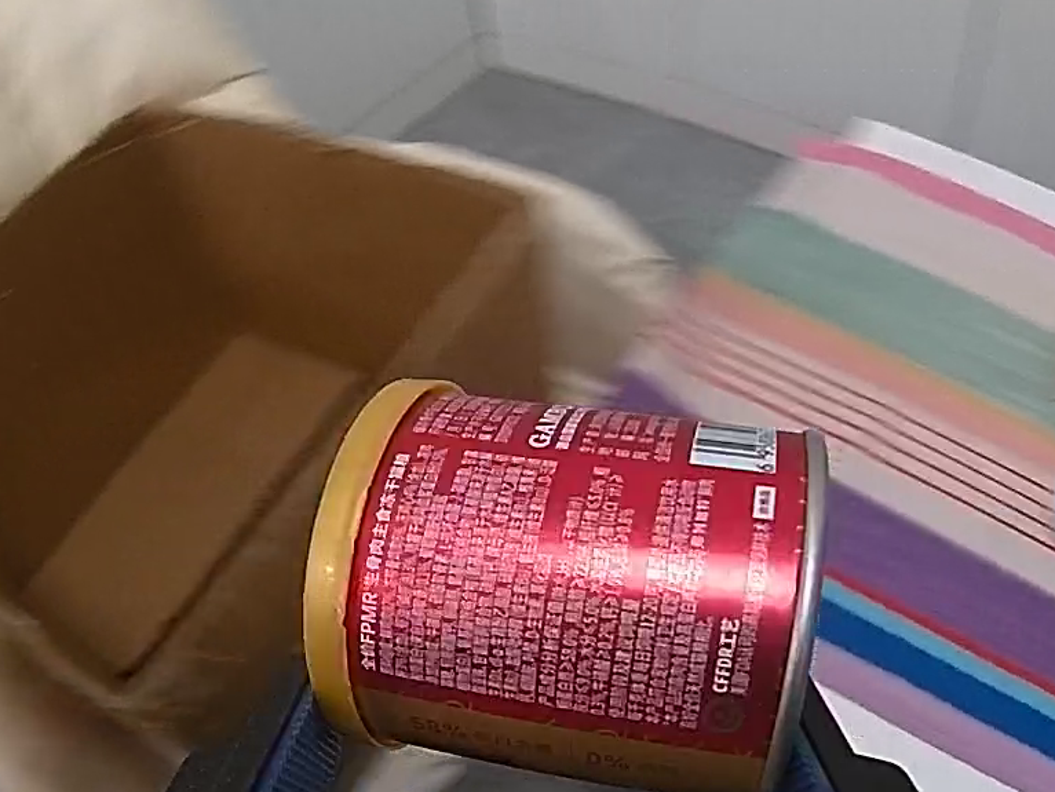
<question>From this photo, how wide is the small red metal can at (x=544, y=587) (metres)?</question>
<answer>Looks like 0.059 m.</answer>
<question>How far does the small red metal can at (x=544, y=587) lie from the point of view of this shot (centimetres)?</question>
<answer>That's 9.4 cm.</answer>
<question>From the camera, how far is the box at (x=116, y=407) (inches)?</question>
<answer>I'd estimate 21.4 in.</answer>
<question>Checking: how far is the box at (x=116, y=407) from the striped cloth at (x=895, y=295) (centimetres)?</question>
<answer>About 54.3 cm apart.</answer>
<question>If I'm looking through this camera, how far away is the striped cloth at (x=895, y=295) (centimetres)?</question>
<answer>Somewhere near 52.8 cm.</answer>
